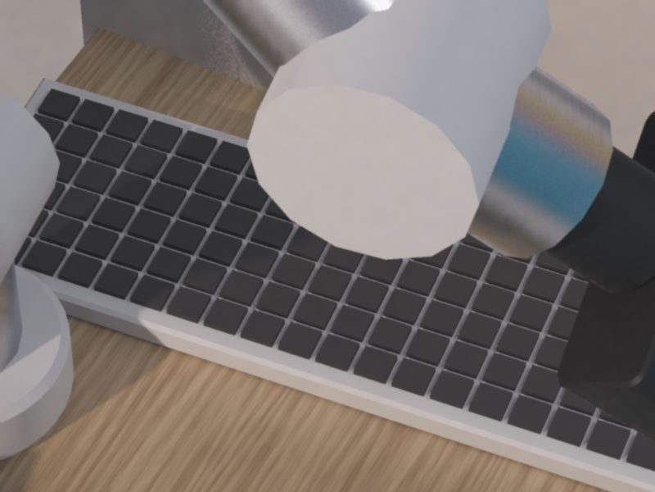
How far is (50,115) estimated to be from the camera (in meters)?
1.324

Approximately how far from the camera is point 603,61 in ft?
4.018

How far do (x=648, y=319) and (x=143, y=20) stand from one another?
51.6 cm

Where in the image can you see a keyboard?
(309, 305)

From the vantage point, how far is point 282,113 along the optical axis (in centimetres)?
84.7

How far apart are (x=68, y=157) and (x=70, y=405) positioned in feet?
0.469

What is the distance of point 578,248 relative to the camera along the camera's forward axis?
0.910 m

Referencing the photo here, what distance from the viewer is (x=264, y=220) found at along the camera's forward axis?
4.190 feet

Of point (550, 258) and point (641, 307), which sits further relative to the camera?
point (550, 258)

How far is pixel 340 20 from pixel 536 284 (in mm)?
426

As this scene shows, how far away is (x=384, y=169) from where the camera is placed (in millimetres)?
851

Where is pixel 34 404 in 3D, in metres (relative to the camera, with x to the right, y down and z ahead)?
(-0.133, 0.072, 1.186)

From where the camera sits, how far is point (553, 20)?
1.222 m

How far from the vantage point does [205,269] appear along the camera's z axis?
4.122 ft

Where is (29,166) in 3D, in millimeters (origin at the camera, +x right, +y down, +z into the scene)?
(-129, -34, 1132)

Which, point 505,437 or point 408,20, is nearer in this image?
point 408,20

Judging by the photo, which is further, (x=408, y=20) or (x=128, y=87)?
(x=128, y=87)

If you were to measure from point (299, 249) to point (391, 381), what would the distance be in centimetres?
8.9
